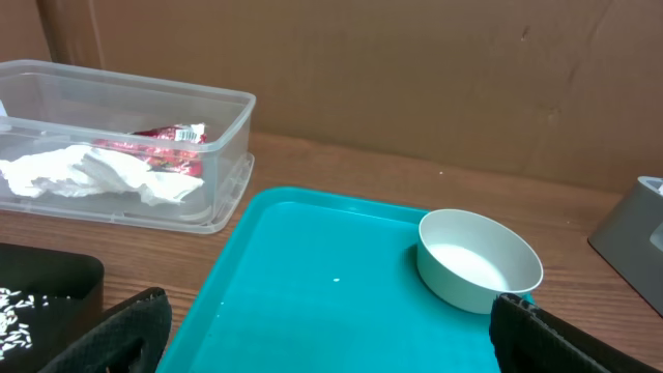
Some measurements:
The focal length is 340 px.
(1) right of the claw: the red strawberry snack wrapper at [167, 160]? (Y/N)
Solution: N
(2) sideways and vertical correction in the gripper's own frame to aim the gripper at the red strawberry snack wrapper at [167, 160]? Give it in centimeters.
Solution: left by 16cm; down by 5cm
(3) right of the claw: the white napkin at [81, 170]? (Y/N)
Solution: N
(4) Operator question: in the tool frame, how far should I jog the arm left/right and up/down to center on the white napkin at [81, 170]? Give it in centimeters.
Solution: left by 25cm; down by 6cm
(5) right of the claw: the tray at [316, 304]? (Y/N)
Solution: N
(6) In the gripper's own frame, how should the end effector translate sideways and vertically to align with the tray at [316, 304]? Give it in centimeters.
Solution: left by 1cm; down by 15cm
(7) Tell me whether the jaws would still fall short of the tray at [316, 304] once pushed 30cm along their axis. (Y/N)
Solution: N
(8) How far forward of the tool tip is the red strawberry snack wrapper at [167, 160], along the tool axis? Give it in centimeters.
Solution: 23cm
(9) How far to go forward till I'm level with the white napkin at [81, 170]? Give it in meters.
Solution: 0.24m
